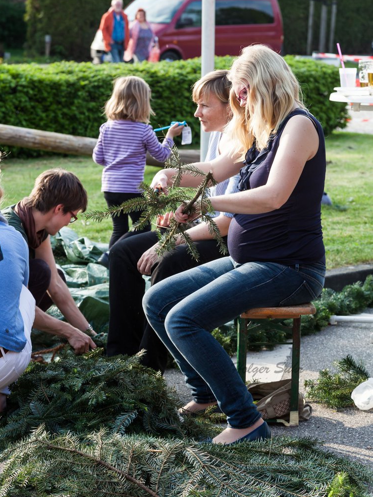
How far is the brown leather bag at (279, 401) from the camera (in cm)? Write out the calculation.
Edge pixels: (255, 405), (310, 405)
Actual span ≈ 25.3 cm
Span in the image = 310 − 255 = 55 px
Focal length ≈ 750 px
Distance from the camera = focal length × actual span ÷ span in the image = 750 × 25.3 ÷ 55 = 345.0 cm
